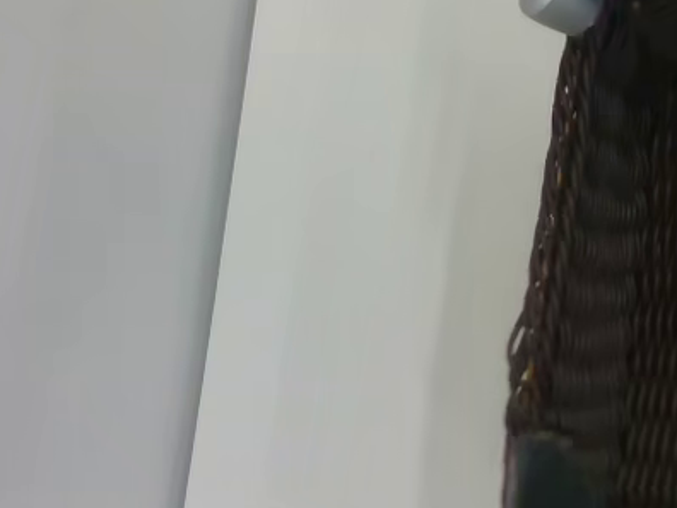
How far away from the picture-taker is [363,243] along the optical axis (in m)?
0.664

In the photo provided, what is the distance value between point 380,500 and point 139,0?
1.112ft

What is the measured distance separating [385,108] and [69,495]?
1.000ft

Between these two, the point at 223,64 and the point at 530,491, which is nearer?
the point at 530,491

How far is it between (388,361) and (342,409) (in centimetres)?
4.4

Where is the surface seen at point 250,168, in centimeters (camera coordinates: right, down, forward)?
(-6.0, -5.8, 71.5)

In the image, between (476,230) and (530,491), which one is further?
(476,230)

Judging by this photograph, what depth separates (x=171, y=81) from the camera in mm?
683

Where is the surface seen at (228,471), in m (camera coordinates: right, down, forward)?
(-0.072, 0.142, 0.690)

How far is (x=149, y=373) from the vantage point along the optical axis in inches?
26.90

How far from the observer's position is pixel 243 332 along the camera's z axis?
2.300ft

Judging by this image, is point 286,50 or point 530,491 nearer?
point 530,491

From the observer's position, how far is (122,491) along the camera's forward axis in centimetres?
67.0

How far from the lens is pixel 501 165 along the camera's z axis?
2.044 ft

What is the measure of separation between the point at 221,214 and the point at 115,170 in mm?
104

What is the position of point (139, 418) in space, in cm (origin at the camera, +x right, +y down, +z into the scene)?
(-12.7, 10.5, 67.8)

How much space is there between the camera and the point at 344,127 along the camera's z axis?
68.2cm

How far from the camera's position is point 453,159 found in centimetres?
64.0

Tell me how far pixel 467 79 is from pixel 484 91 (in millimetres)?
15

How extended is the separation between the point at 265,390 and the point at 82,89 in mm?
220

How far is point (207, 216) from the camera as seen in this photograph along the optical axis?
0.723m
